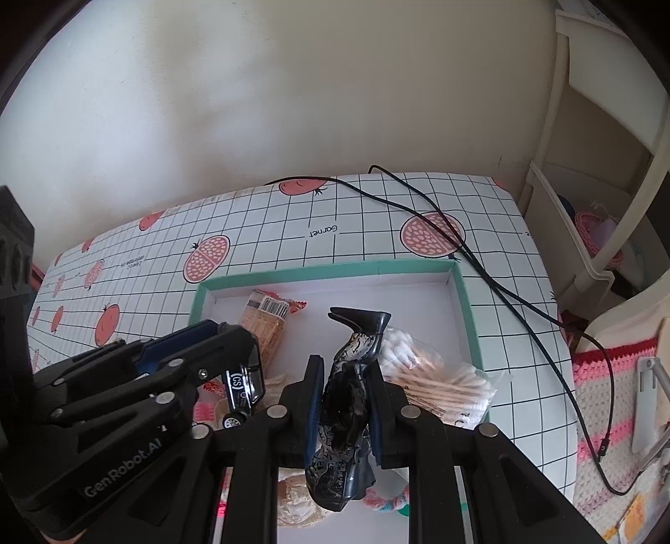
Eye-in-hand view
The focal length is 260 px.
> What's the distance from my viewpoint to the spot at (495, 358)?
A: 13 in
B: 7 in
B
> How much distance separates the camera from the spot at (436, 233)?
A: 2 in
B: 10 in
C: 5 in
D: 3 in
B
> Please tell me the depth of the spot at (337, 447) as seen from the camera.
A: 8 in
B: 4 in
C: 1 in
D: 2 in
B
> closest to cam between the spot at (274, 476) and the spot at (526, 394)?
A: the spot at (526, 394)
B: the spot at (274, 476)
B
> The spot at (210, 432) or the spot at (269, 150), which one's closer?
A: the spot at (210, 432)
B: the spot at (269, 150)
A
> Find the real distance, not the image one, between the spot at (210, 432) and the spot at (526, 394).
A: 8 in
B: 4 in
A
